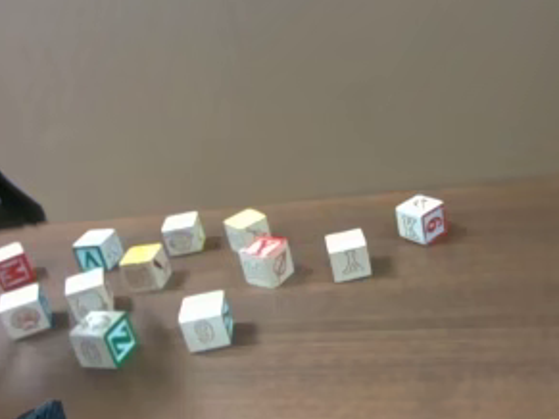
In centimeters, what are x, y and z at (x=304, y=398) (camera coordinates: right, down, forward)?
(1.6, 11.5, 37.9)

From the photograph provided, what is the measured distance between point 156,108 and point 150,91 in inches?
0.73

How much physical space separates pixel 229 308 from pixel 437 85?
28.7cm

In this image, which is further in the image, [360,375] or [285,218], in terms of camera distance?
[285,218]

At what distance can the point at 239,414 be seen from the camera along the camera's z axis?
382 mm

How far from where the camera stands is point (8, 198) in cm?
45.9

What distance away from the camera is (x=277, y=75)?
61.2 centimetres

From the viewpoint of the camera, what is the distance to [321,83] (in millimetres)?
604

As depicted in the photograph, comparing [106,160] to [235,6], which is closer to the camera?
[235,6]

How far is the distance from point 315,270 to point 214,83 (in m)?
0.231

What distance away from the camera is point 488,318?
403mm

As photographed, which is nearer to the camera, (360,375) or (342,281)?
(360,375)

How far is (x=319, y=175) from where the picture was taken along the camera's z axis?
648mm

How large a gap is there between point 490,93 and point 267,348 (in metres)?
0.317

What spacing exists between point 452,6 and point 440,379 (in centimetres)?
33.8

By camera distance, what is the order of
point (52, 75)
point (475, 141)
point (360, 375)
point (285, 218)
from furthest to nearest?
point (52, 75) → point (285, 218) → point (475, 141) → point (360, 375)

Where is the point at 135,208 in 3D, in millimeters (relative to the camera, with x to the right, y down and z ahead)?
(-157, -1, 726)

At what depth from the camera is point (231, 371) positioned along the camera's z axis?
422mm

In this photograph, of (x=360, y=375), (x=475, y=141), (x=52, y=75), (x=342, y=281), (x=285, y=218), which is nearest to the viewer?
(x=360, y=375)

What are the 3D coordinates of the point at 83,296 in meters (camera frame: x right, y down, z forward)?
(-0.152, 0.069, 0.520)

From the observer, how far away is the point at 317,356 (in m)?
0.413

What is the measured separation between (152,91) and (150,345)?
0.934 ft

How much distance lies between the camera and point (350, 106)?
1.988 ft
